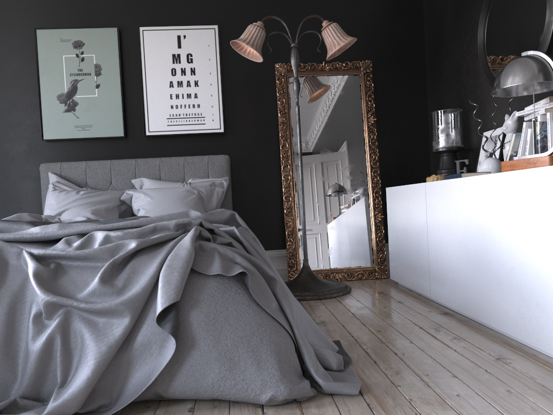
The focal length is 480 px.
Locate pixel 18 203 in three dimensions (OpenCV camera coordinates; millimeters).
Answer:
(-2507, -127, 4646)

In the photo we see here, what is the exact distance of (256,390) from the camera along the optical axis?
1834 mm

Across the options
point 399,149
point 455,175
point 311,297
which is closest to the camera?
point 455,175

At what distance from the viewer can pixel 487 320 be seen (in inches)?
106

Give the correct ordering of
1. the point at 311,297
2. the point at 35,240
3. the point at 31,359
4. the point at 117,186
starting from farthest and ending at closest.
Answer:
the point at 117,186, the point at 311,297, the point at 35,240, the point at 31,359

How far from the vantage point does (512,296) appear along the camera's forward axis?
2430 mm

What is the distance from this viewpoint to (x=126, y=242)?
2.11 meters

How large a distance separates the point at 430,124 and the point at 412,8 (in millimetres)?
1201

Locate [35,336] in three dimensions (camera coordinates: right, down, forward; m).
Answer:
(-0.96, 0.47, 1.90)

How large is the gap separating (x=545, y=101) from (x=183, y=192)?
9.06ft

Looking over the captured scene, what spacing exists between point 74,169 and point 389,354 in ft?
11.3

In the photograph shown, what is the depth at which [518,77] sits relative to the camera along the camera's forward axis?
2.28m

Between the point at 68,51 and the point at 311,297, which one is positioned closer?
the point at 311,297

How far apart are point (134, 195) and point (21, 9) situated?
87.4 inches

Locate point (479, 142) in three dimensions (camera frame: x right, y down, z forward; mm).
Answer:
(1677, -613, 3960)

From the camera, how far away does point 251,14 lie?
15.7 ft

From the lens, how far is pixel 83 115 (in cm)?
463

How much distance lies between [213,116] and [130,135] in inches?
33.1

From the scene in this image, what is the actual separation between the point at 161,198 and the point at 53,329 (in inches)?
88.3

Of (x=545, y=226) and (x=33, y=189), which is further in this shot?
(x=33, y=189)

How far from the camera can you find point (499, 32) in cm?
352

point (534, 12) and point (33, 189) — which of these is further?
point (33, 189)

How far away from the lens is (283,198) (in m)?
4.70
